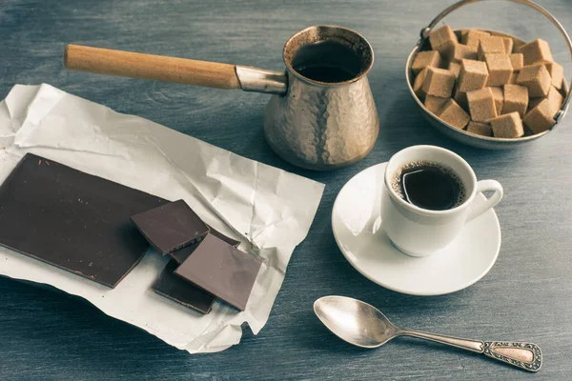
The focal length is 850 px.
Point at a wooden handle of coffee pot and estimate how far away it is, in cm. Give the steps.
Position in the image: (150, 66)
Edges: (64, 56), (237, 77)
Apparent size = √((237 − 64)² + (77 − 56)²) = 174 px
Physical size ≈ 11.4 cm
Depth = focal length × physical size ÷ apparent size = 850 × 11.4 ÷ 174 = 55.7 cm
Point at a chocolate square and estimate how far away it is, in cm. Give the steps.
Position in the image: (221, 270)
Edges: (190, 255), (252, 286)
Apparent size = √((252 − 190)² + (286 − 255)²) = 69 px
Physical size ≈ 4.2 cm
Depth = focal length × physical size ÷ apparent size = 850 × 4.2 ÷ 69 = 51.7 cm
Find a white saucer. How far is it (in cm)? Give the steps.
Position in the image: (398, 264)
Edges: (332, 216), (488, 270)
Apparent size = √((488 − 332)² + (270 − 216)²) = 165 px
Physical size ≈ 10.5 cm
Depth = focal length × physical size ÷ apparent size = 850 × 10.5 ÷ 165 = 54.1 cm
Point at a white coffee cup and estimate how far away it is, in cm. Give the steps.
Position in the image: (425, 221)
Edges: (388, 235), (474, 172)
Apparent size = √((474 − 388)² + (235 − 172)²) = 107 px
Physical size ≈ 6.5 cm
Depth = focal length × physical size ÷ apparent size = 850 × 6.5 ÷ 107 = 51.6 cm
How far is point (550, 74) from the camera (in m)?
0.597
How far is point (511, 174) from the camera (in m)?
0.595
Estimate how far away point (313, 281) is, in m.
0.536
